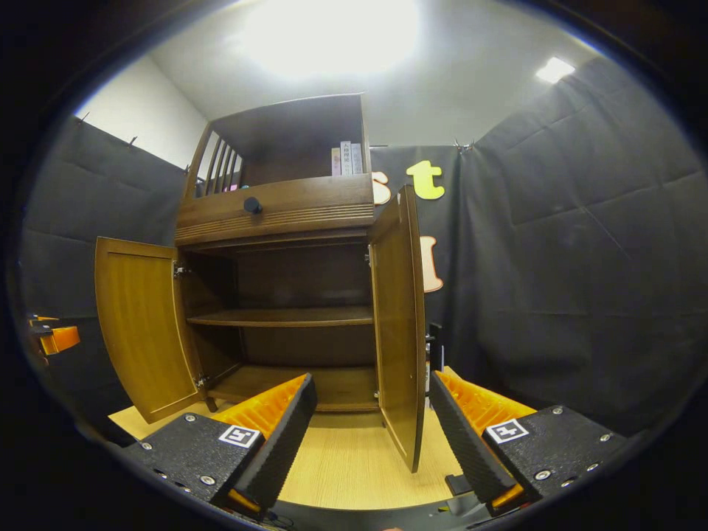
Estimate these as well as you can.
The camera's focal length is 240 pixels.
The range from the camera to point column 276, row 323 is 17.4 inches.
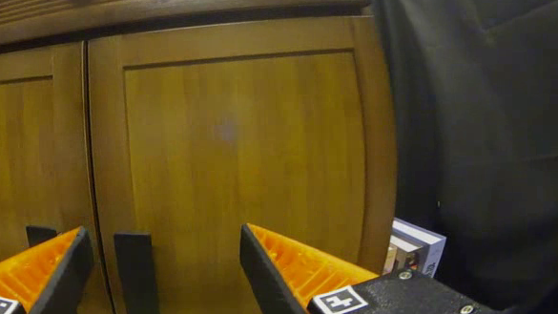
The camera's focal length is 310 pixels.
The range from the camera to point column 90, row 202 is 9.2 inches.
